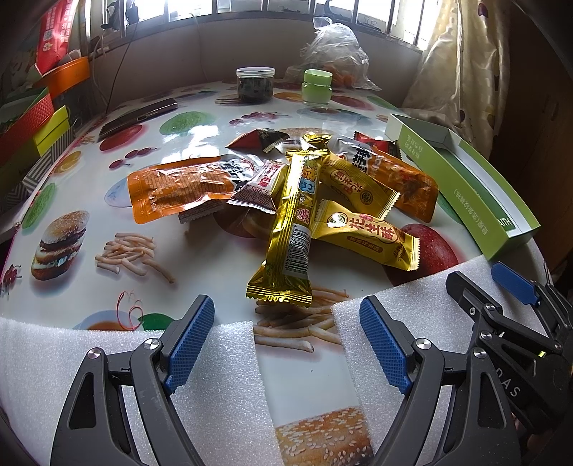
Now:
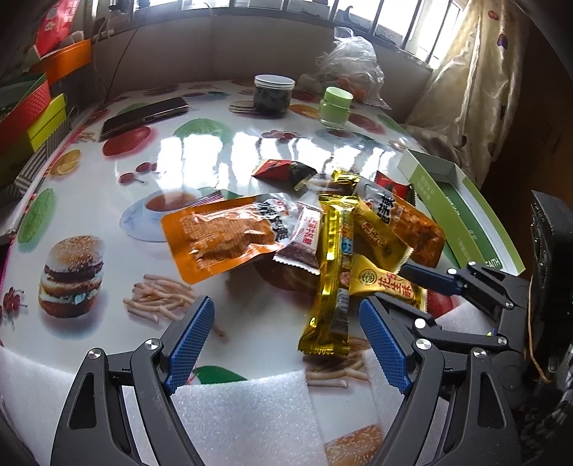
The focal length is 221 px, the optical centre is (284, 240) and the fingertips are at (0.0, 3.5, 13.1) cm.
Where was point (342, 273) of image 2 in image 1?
[299, 209]
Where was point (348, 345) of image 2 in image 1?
[311, 294]
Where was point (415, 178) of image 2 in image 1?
[402, 139]
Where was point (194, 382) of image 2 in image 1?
[138, 329]
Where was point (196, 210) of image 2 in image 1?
[159, 167]
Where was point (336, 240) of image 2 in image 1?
[295, 181]
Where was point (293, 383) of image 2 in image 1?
[235, 336]
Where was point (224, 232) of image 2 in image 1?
[180, 181]
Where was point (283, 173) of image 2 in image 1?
[254, 139]
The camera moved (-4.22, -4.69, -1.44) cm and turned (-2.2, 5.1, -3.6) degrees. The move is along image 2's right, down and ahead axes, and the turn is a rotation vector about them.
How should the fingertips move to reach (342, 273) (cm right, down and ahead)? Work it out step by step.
In image 1: (299, 209)
Lens distortion: small
Corrected for the turn = (299, 209) rotated by (2.2, -5.1, 3.6) degrees = (282, 201)
Parallax in y = 201 - 273 = -72 px
Pixels from centre = 201 - 240 = -39 px
Depth = (focal length * move down - pixels from centre * move ahead) / parallax = (221 * (-4.69) - (-39) * (-1.44)) / (-72) = (-1036.49 - 56.16) / (-72) = -1092.65 / (-72) = 15.2 cm
Right of the camera ~ 4.2 cm
Down from the camera ~ 2.3 cm
From the fingertips = (right, down, depth) - fingertips = (4.2, 2.3, 15.2) - (0.0, 3.5, 13.1) = (4.2, -1.2, 2.1) cm
Between the fingers? no
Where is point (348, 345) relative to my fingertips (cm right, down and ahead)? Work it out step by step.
In image 1: (311, 294)
Lens distortion: too large to triangulate
Depth by eye ~ 13.5 cm
Right of the camera ~ 4.4 cm
Down from the camera ~ 7.2 cm
From the fingertips = (right, down, depth) - fingertips = (4.4, 7.2, 13.5) - (0.0, 3.5, 13.1) = (4.4, 3.7, 0.4) cm
Between the fingers? no
